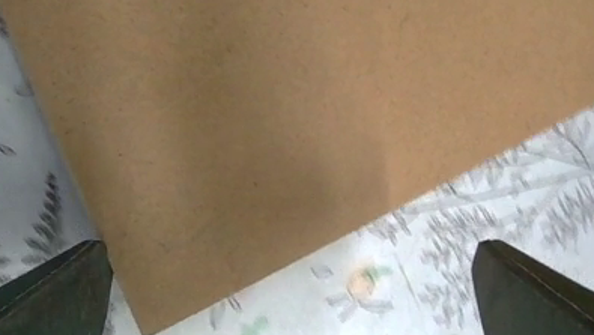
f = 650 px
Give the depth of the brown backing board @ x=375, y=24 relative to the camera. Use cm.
17.6
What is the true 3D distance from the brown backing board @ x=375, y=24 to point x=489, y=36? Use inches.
1.6
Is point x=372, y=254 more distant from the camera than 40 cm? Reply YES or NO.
NO
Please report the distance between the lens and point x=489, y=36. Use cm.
19.4
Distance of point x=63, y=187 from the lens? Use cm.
15.0
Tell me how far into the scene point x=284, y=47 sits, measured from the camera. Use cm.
16.6
